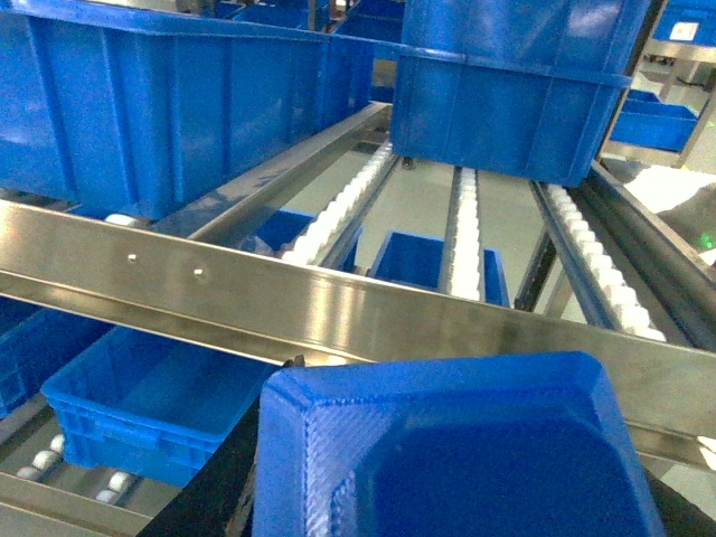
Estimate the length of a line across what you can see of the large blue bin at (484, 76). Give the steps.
True span ~ 32.3 cm
Edges: (398, 65), (619, 94)
Span in pixels = sqrt((619 - 398)**2 + (94 - 65)**2) = 223 px
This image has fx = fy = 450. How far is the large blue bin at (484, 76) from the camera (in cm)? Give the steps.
Distance = focal length * true span / span in pixels = 450 * 32.3 / 223 = 65.2 cm
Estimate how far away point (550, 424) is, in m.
0.062
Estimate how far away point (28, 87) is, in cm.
37.1
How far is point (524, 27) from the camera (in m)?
0.636
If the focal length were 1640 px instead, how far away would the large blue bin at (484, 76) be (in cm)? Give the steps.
Distance = focal length * true span / span in pixels = 1640 * 32.3 / 223 = 237.5 cm
